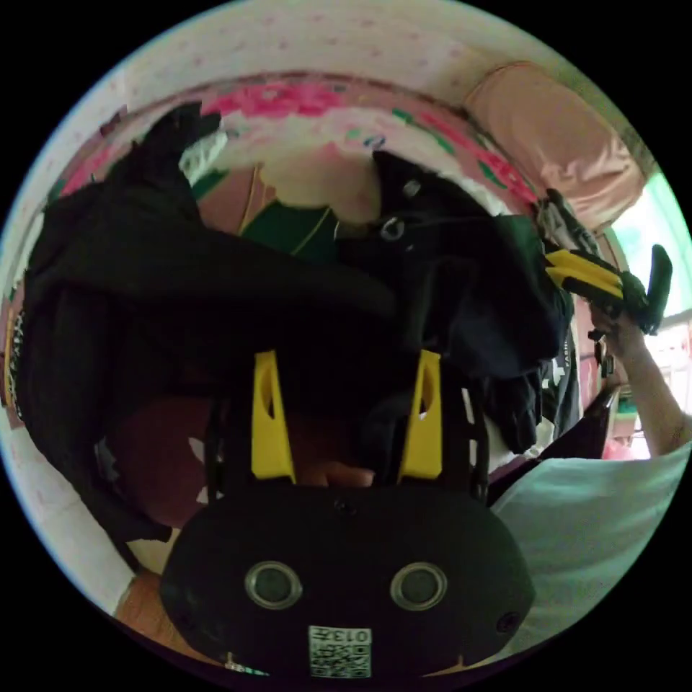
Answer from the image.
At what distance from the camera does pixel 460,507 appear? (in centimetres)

I'd say 4.4 cm.

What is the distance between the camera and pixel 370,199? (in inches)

10.1 in from the camera.

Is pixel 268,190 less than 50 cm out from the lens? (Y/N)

Y

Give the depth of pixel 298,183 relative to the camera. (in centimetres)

23.8 cm from the camera.

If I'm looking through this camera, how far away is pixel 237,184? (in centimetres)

It's roughly 21.6 cm from the lens.

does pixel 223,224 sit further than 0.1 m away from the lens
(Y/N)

Y

